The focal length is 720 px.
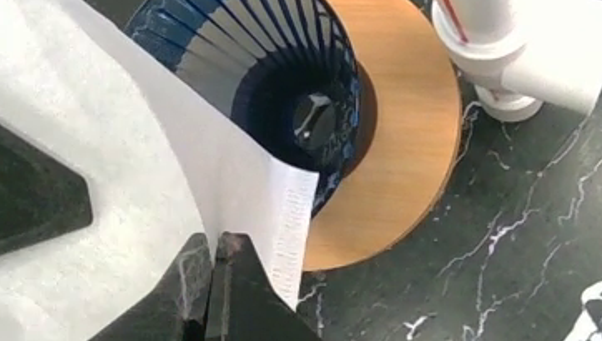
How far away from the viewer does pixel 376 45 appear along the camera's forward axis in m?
0.278

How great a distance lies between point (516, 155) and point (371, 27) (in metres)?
0.153

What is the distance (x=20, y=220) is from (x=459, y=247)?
0.943 ft

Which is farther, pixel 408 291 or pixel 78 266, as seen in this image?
pixel 408 291

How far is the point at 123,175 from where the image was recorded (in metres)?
0.163

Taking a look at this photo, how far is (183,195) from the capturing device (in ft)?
0.523

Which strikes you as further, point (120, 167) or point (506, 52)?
point (506, 52)

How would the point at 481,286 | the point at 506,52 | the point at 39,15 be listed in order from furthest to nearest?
1. the point at 481,286
2. the point at 506,52
3. the point at 39,15

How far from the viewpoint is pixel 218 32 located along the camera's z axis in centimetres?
26.2

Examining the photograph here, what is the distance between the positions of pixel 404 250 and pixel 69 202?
27.5 cm

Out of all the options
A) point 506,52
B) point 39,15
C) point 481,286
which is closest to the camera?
point 39,15

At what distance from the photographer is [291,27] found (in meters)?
0.253

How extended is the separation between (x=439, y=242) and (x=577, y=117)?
0.098 meters

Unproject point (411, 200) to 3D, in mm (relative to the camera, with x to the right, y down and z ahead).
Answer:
(40, 11, 268)

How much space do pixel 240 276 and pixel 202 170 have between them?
0.172 ft

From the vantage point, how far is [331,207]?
0.276 m

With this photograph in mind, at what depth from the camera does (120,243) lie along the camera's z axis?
0.537 ft

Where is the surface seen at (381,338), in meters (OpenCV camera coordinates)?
(0.045, 0.094, 0.410)

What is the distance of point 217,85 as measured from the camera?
0.933 ft

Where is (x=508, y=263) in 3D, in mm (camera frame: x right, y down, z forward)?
(110, 50, 392)

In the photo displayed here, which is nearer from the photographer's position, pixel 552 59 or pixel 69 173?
pixel 69 173

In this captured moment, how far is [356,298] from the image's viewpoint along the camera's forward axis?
41.6 cm
